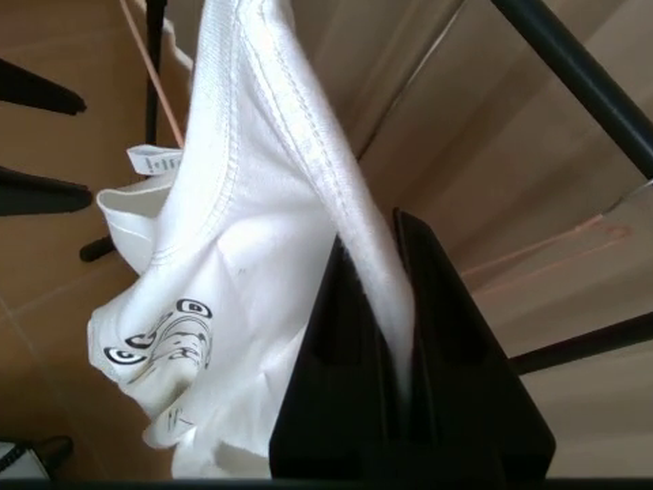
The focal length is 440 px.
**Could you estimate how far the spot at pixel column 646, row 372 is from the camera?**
About 72.1 cm.

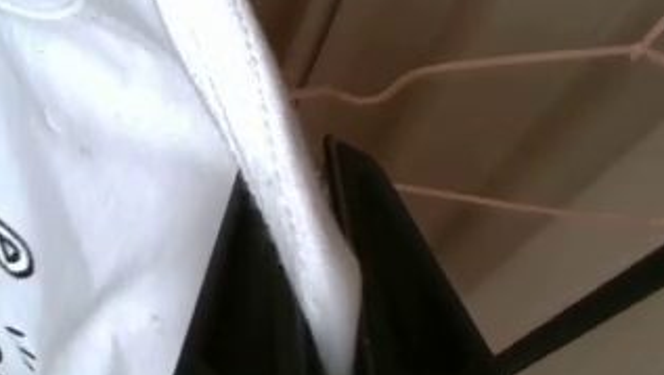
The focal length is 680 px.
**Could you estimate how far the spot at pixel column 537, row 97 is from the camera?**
About 78.4 cm.

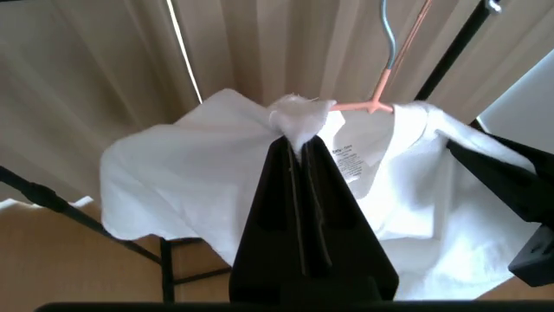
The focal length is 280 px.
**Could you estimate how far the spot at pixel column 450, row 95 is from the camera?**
About 114.6 cm.

